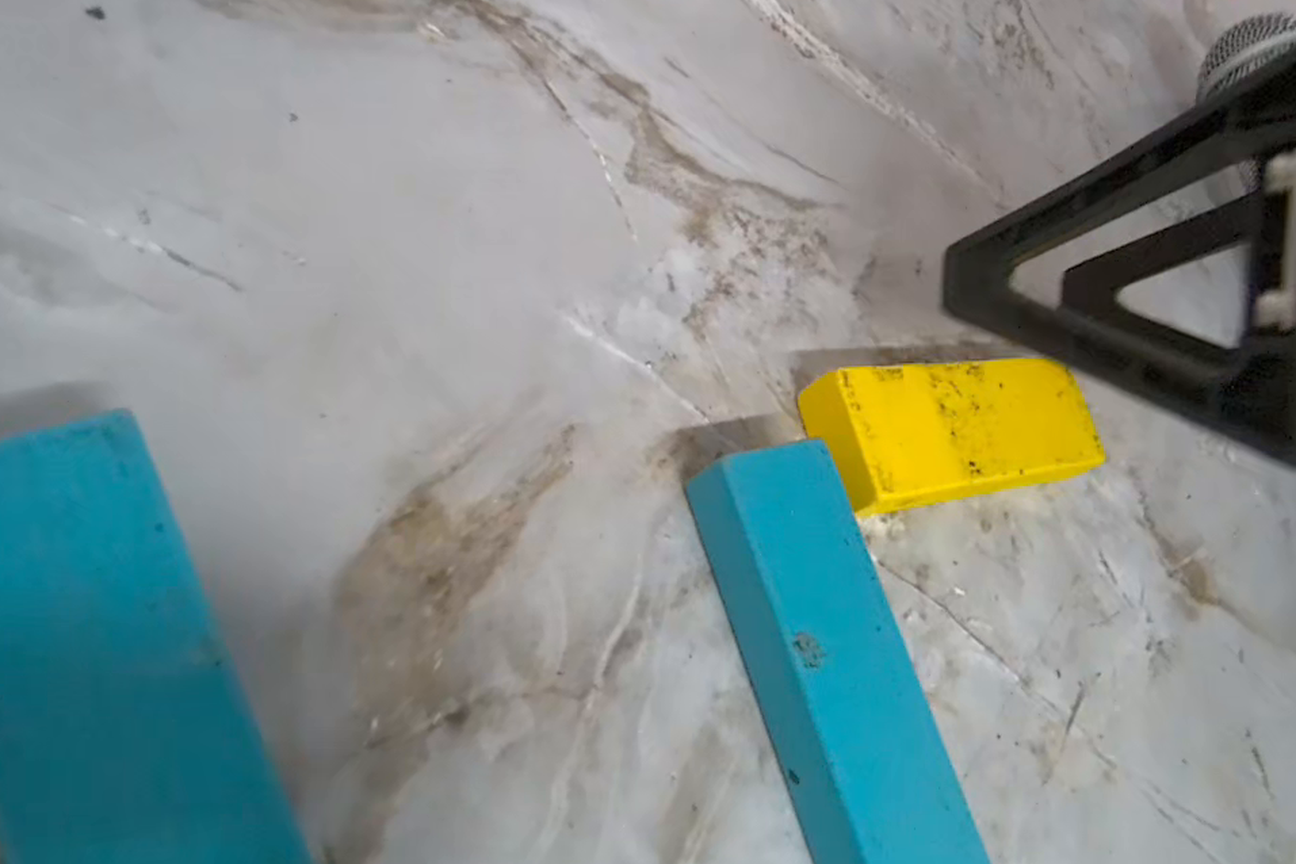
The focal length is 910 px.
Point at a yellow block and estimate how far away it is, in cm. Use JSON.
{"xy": [929, 432], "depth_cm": 20.5}
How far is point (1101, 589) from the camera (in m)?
0.241
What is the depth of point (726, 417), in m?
0.197
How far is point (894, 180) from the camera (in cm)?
26.2
